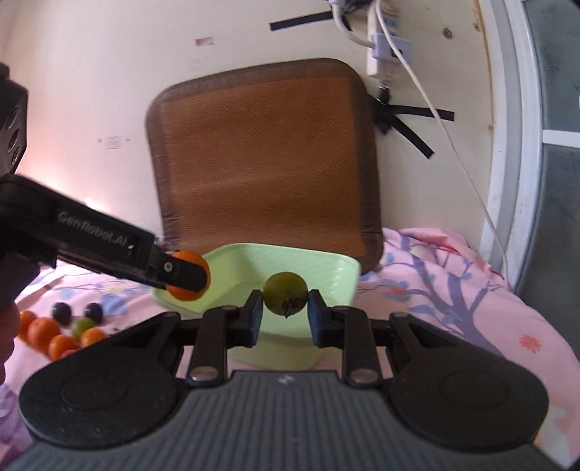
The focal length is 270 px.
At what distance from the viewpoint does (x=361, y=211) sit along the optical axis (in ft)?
1.396

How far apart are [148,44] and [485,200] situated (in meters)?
0.722

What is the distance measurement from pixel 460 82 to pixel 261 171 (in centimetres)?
41.2

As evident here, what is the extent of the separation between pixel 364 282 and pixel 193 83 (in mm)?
415

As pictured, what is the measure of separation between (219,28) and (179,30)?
79mm

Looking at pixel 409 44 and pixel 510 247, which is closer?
pixel 409 44

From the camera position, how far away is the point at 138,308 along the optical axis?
0.272 m

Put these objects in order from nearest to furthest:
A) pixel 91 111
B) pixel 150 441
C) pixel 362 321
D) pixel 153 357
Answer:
pixel 150 441, pixel 153 357, pixel 362 321, pixel 91 111

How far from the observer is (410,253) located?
387mm

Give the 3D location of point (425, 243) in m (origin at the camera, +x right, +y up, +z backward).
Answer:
(0.244, -0.020, -0.419)

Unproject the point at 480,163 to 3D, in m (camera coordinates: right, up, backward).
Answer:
(0.380, 0.131, -0.408)

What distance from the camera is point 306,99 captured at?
0.383 m

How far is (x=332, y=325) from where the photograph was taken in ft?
0.310

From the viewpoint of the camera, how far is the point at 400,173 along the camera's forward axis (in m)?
0.427

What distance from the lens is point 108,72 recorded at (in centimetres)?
38.9

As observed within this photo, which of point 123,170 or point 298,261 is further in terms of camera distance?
point 123,170

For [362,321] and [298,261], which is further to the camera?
[298,261]

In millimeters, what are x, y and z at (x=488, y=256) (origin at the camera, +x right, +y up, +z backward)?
(405, -48, -418)

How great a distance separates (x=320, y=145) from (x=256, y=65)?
0.174 meters

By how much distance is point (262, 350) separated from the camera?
0.596ft

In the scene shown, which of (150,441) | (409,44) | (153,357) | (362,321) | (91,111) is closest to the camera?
(150,441)

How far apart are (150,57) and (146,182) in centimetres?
24.5

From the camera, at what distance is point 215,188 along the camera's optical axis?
0.437 meters
